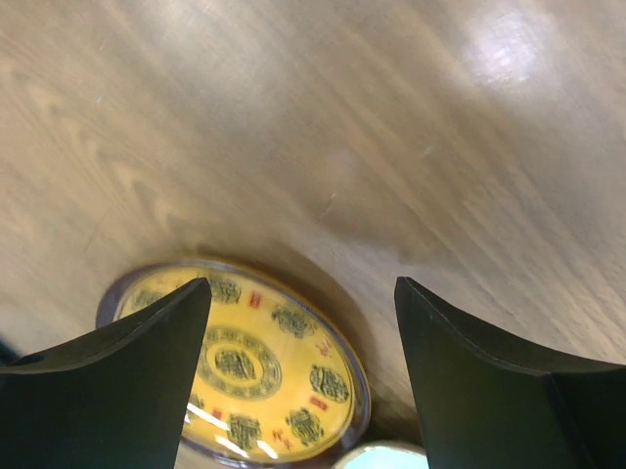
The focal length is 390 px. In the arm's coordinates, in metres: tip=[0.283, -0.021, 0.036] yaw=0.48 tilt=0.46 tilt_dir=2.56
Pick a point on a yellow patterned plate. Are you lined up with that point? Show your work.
Yellow patterned plate: pixel (281, 393)
Where the gripper would land: (316, 253)
Gap right in the image ≈ -0.020 m
Gap up in the image ≈ -0.090 m
Image right, in the arm's axes = (cos(yaw), sin(yaw)) = (cos(0.48), sin(0.48)) = (0.887, 0.462)
Image up, in the arm's axes = (-sin(yaw), cos(yaw)) = (-0.462, 0.887)
Move = gap right × image right + gap up × image up = -0.020 × (0.887, 0.462) + (-0.090) × (-0.462, 0.887) = (0.024, -0.089) m
Goal = tip + move = (0.283, -0.021) + (0.024, -0.089) = (0.307, -0.110) m
Length of the move = √(0.024² + (-0.089)²) = 0.092 m
Lined up (within 0.02 m)? 0.092 ≥ 0.02, so no
